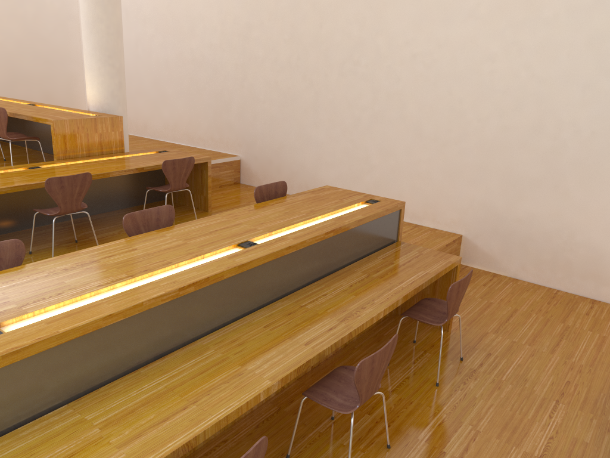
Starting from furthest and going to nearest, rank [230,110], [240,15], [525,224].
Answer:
[230,110]
[240,15]
[525,224]

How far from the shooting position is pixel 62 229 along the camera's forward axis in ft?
16.5

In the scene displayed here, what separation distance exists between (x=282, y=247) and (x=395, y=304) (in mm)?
763

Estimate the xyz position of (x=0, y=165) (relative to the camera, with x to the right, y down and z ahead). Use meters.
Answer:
(-3.36, -0.70, 5.83)

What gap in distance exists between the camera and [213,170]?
6757mm

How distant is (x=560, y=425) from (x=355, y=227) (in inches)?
67.4

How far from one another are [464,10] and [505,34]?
466mm

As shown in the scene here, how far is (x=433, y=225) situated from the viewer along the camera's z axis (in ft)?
18.4

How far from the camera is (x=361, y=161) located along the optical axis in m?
5.98

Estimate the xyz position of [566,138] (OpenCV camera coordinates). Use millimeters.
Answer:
(2304, -794, 4650)

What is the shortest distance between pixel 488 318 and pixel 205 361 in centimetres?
274

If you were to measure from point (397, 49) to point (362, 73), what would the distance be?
1.54 feet

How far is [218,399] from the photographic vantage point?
7.08 feet

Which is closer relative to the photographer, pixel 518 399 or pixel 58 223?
pixel 518 399

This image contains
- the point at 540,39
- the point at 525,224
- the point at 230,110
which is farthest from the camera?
the point at 230,110

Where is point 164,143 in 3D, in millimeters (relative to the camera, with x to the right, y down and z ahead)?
(-2080, -1262, 7801)

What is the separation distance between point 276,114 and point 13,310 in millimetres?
4841

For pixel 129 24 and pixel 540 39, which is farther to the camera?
pixel 129 24

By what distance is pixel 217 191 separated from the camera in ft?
21.9

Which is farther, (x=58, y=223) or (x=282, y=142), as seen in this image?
(x=282, y=142)

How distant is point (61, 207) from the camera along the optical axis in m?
4.15

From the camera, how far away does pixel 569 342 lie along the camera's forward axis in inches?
158

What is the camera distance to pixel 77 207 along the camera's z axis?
426 centimetres
